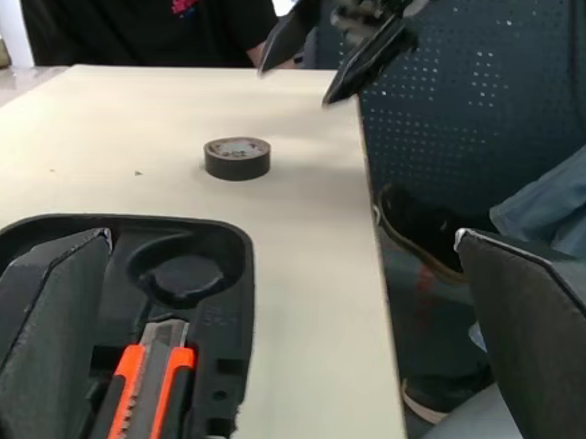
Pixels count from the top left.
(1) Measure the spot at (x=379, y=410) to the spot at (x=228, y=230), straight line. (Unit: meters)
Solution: 0.114 m
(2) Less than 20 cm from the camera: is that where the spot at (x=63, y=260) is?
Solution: yes
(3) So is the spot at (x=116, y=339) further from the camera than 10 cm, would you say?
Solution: yes
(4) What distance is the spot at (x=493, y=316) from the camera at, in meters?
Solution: Around 0.094 m.
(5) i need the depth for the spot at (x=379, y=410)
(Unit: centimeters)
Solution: Its depth is about 21.2 cm.
